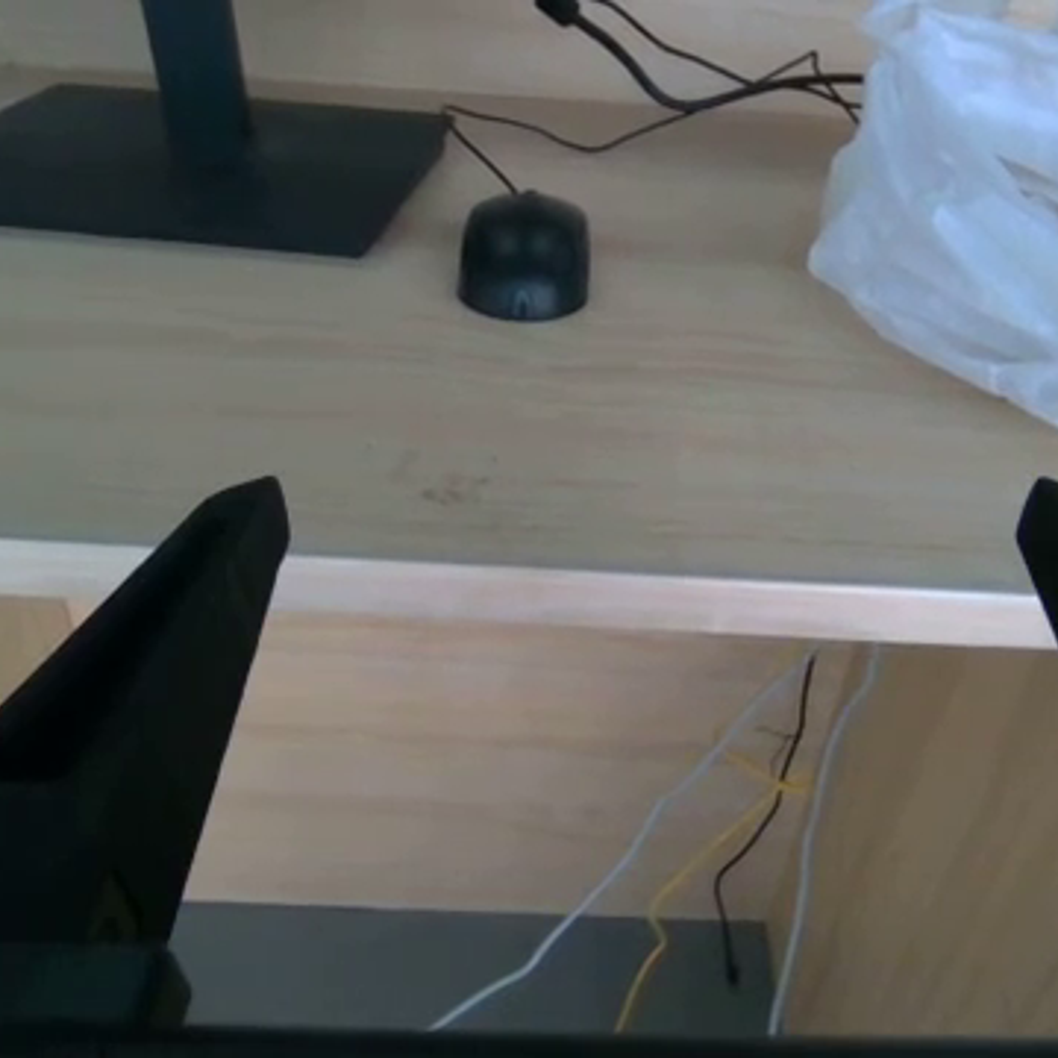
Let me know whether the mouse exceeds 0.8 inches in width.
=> Yes
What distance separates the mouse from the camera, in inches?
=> 13.6 inches
